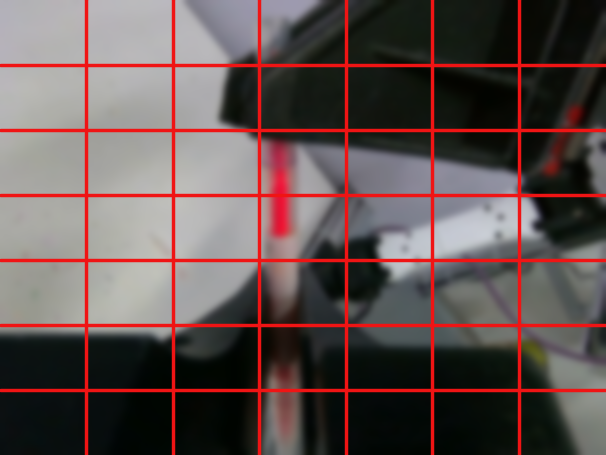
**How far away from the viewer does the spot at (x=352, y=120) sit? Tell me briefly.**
Depth: 4 inches.

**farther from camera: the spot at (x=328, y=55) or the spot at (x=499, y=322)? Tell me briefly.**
Looks like the spot at (x=499, y=322).

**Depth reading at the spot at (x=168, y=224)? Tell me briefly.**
Roughly 19 inches.

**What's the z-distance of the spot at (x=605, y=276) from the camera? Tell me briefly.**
Around 22 inches.

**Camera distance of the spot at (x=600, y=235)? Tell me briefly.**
I'd say 16 inches.

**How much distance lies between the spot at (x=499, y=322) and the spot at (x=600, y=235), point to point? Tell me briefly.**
26 inches

